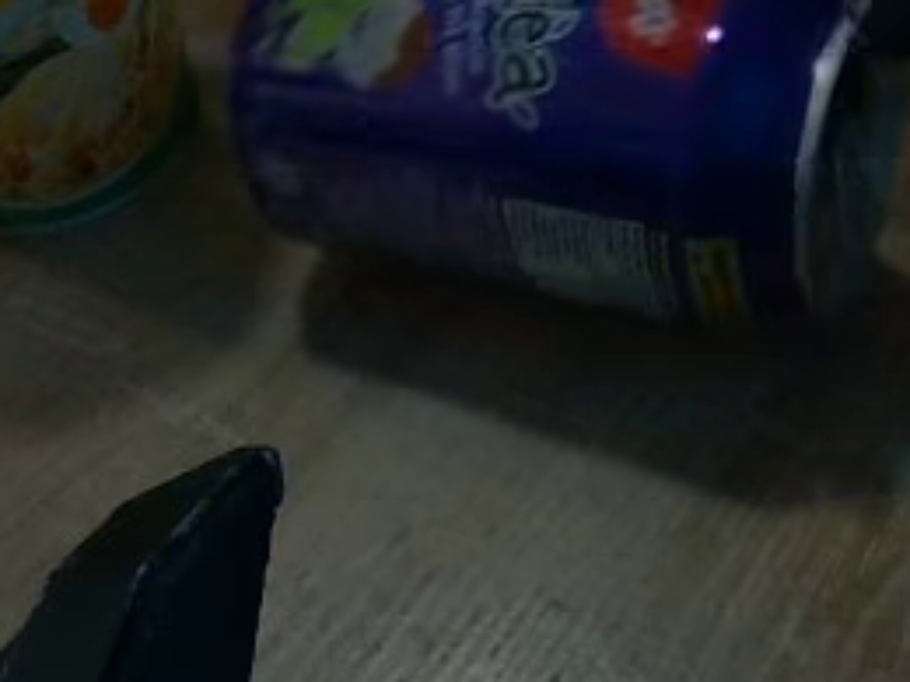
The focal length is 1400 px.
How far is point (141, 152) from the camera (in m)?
0.310
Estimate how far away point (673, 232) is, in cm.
23.8
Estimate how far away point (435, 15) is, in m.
0.251
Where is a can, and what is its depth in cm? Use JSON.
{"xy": [628, 124], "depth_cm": 23.5}
